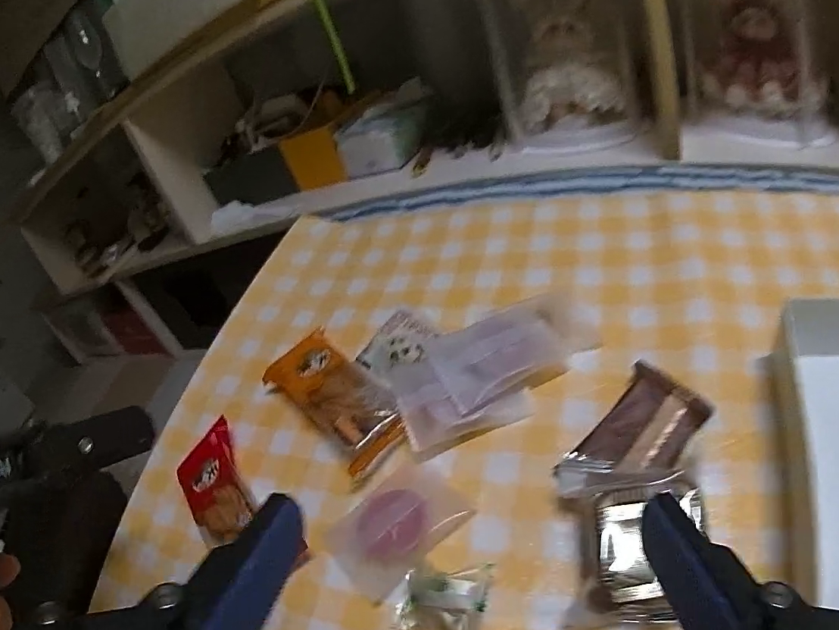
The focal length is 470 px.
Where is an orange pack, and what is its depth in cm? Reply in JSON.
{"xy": [325, 383], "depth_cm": 29.4}
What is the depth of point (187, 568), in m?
0.252
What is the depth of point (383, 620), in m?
0.217
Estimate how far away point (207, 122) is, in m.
0.613
